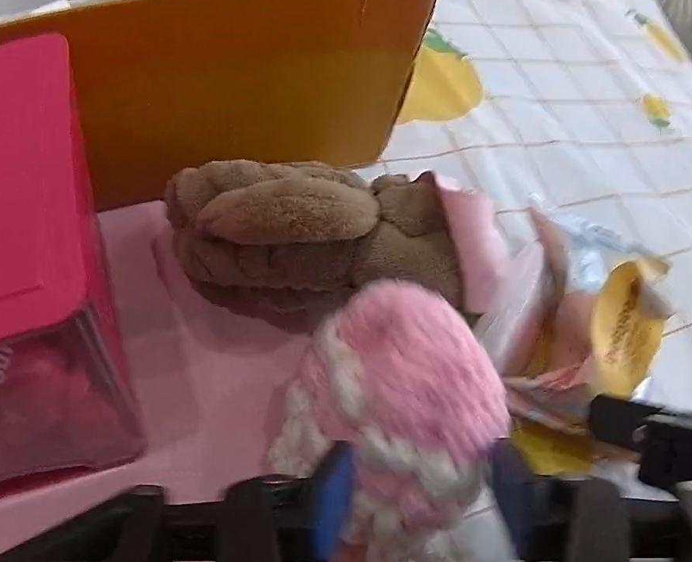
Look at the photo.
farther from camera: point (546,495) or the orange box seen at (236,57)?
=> the orange box seen at (236,57)
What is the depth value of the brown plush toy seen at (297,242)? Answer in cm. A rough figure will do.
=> ~21 centimeters
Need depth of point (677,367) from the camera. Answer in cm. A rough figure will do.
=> ~28 centimeters
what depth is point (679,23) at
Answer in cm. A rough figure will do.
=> ~72 centimeters
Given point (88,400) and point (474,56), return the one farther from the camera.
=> point (474,56)
